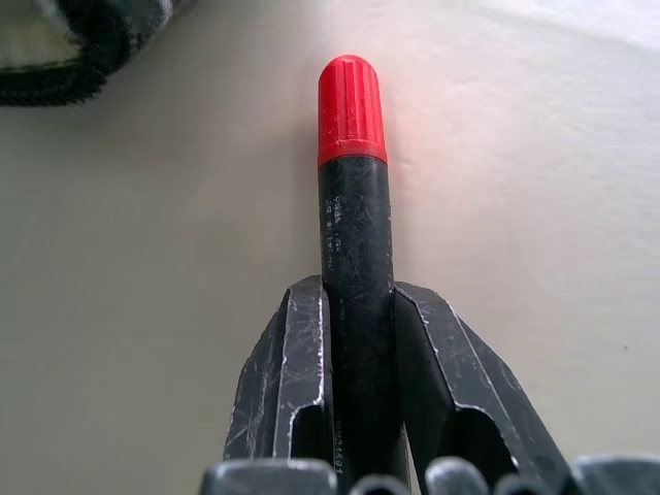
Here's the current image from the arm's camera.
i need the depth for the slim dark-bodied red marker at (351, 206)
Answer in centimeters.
I'd say 9 cm.
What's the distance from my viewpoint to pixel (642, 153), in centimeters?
That's 12 cm.
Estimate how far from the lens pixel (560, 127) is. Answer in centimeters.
12 cm.
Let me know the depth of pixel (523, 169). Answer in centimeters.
Pixel (523, 169) sits about 12 cm away.
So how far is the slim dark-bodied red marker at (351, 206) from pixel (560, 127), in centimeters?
roughly 7 cm
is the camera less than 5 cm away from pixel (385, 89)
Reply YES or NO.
NO.
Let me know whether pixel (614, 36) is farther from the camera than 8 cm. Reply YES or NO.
YES.
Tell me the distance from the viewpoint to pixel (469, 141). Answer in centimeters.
It's 12 cm away.
